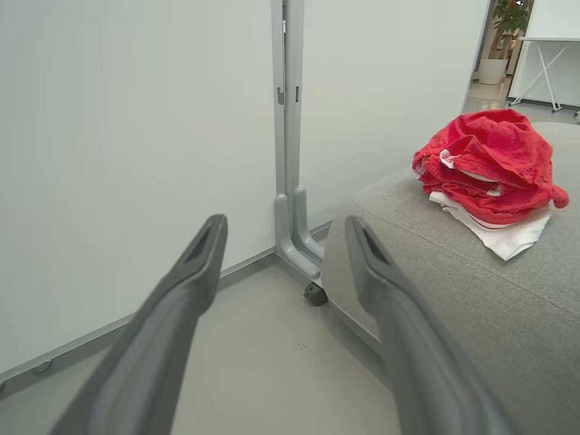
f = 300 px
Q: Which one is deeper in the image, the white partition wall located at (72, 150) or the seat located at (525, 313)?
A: white partition wall
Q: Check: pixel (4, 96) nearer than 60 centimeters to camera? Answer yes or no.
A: Yes.
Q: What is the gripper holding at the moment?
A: Nothing, it's empty
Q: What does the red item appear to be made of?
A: Fabric
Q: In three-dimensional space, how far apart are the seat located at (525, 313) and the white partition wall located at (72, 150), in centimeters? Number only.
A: 63.5
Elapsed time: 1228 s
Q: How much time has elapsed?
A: 1228 s
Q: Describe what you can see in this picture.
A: An open gripper points toward white panels on grey wheeled frames, beside a grey padded seat with a crumpled pile of red and white cloth on it.
